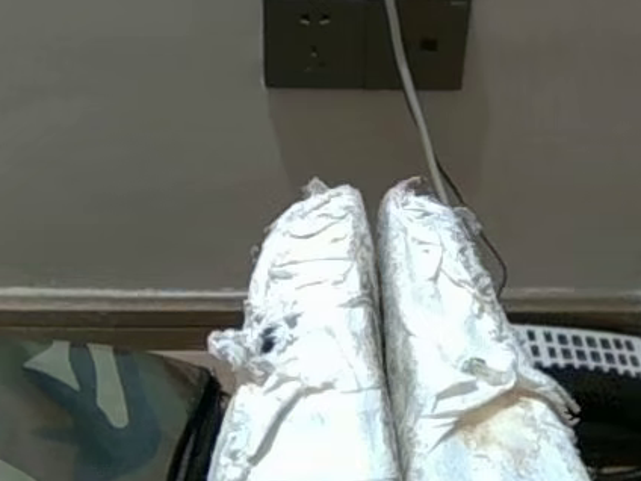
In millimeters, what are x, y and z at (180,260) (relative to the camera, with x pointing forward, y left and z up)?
(1012, 147, -22)

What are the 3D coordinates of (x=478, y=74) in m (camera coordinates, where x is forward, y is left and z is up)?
(0.882, -0.140, 0.147)

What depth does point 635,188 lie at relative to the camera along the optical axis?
37.95 inches

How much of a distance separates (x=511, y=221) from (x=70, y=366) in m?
0.459

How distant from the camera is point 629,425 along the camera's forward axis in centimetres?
93.2

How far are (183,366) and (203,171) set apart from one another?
0.723 feet

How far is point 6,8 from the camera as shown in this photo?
83.3cm

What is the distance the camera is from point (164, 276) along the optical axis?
3.359ft

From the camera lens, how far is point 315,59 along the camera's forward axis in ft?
2.832

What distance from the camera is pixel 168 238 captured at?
0.994 meters

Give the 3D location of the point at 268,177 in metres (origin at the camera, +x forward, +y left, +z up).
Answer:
(0.950, 0.052, 0.060)

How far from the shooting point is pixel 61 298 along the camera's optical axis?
3.392ft

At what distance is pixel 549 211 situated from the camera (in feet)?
3.216

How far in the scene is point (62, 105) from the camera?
89.4 centimetres

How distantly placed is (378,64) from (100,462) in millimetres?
412
